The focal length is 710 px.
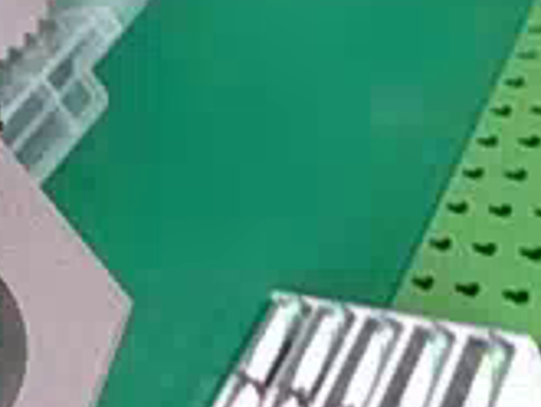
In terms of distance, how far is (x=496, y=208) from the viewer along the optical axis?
73.8 centimetres

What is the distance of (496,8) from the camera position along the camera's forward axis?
86.4cm

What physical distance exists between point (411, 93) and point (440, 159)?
0.302 feet

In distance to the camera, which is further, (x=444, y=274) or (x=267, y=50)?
(x=444, y=274)

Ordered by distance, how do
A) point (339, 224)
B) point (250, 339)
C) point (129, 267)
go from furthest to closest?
point (339, 224) > point (250, 339) > point (129, 267)

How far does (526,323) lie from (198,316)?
0.977 feet

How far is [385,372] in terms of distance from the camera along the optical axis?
19.07 inches

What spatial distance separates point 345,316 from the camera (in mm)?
530

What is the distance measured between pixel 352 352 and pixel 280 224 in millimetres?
138

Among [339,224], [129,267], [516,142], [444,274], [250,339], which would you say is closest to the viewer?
[129,267]

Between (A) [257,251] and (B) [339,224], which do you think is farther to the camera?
(B) [339,224]

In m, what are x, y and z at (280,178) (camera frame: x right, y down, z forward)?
(0.009, -0.021, 0.599)

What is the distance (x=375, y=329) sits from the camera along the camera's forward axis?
509 mm

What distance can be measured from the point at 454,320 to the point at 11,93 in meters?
0.499

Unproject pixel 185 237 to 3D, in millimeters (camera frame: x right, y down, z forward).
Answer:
(-63, 25, 528)

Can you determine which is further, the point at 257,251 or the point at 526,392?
the point at 257,251

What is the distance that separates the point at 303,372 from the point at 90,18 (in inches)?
11.93

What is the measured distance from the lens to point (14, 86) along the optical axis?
290mm

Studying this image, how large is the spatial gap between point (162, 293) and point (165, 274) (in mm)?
14

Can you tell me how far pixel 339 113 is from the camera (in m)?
0.652

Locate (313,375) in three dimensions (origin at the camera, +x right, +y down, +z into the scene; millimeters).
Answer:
(31, 123, 509)

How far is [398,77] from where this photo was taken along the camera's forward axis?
71.9cm

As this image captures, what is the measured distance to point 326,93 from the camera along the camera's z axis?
63.8 cm
